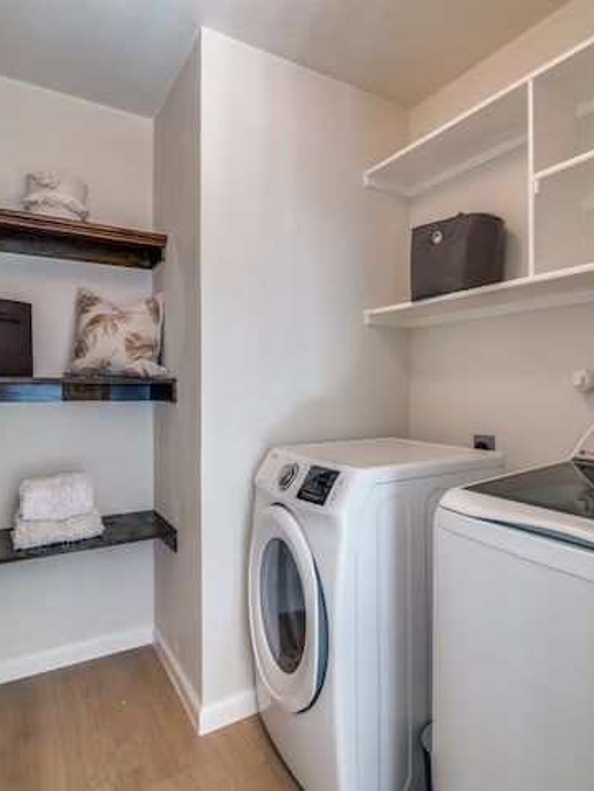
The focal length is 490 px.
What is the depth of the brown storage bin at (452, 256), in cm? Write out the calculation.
Endpoints: (410, 256), (505, 256)
Real span ≈ 32.6 cm
Span in the image = 505 − 410 = 95 px
Distance = focal length × real span / span in the image = 490 × 32.6 / 95 = 168.1 cm
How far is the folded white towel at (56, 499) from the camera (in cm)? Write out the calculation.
Endpoints: (17, 503), (94, 490)
Real span ≈ 31.0 cm
Span in the image = √((94 − 17)² + (503 − 490)²) = 78 px
Distance = focal length × real span / span in the image = 490 × 31.0 / 78 = 194.7 cm
